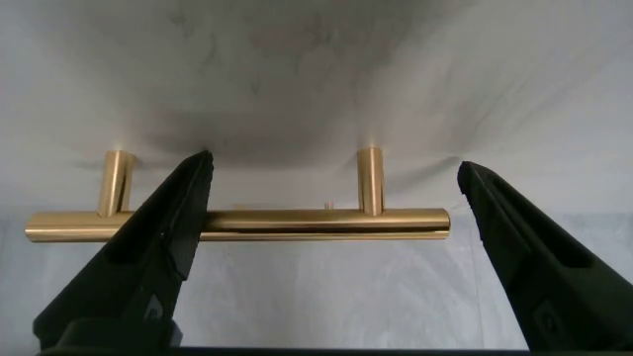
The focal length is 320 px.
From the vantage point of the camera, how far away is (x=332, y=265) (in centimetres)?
53.3

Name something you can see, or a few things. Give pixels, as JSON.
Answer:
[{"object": "handle", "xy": [296, 222]}]

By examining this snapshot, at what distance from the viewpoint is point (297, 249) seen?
53.7cm

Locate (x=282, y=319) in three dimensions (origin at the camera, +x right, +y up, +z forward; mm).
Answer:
(-51, -224, 517)

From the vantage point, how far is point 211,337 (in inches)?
20.14

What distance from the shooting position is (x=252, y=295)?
524 mm

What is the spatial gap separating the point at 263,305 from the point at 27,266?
1.286 feet

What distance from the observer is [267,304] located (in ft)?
1.71

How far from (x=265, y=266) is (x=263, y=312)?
0.07 meters

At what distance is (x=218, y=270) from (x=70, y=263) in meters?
0.24

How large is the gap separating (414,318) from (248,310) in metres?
0.26

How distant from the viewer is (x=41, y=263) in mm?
534

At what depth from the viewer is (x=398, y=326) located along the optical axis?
515mm

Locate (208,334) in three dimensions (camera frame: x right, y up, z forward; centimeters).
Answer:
(-16.7, -24.6, 51.3)

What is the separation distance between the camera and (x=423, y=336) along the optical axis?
513 mm
